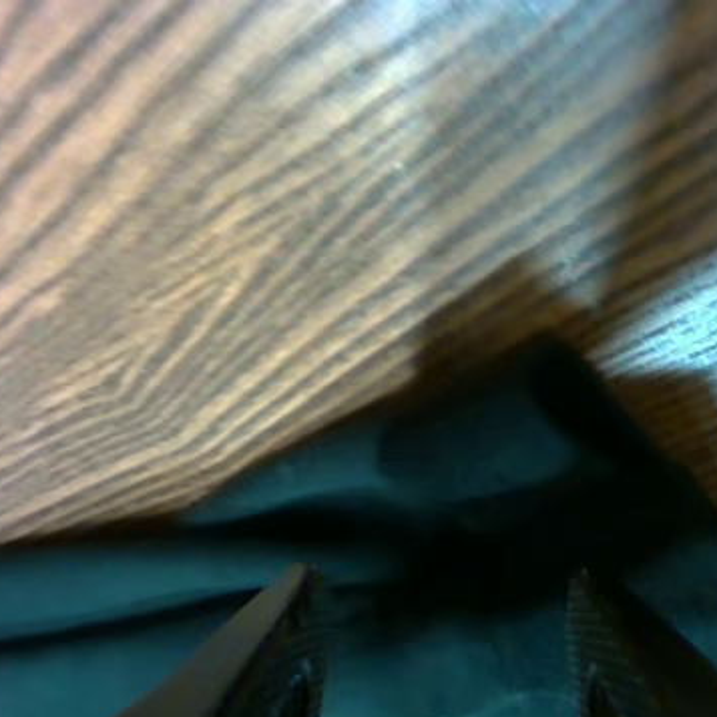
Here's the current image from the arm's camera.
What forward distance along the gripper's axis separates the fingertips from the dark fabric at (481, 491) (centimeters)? 2.8cm
